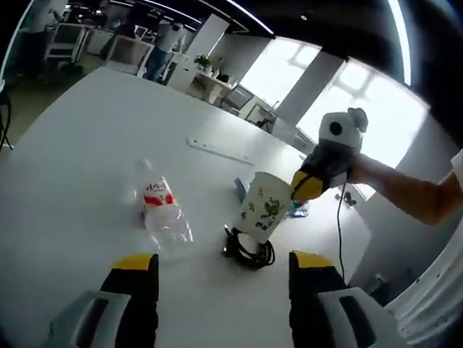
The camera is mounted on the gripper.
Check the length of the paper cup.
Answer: 8.3 cm
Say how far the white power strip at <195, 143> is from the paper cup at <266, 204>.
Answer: 38.8 cm
